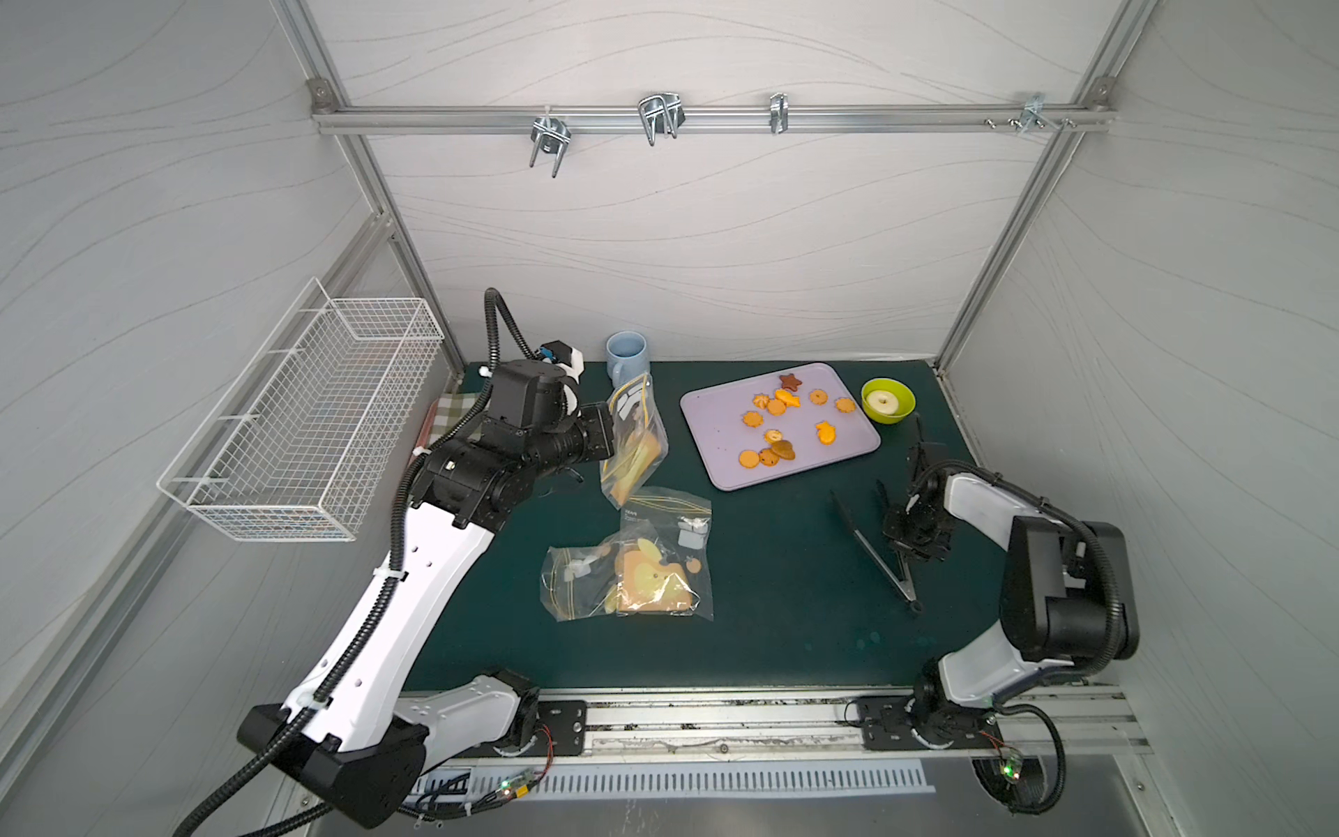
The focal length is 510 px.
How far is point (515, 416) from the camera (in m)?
0.483
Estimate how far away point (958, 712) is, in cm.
65.5
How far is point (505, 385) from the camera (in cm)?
48.2
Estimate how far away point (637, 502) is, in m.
0.973
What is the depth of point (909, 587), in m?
0.879
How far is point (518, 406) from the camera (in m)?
0.479
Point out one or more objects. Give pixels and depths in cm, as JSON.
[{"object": "clear zip bag with duck", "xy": [633, 572], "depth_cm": 86.1}]
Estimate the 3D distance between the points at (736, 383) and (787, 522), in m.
0.327
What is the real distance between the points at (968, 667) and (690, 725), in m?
0.402
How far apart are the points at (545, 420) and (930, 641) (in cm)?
73.5
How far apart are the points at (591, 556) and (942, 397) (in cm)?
86.6
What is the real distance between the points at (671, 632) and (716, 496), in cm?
27.3
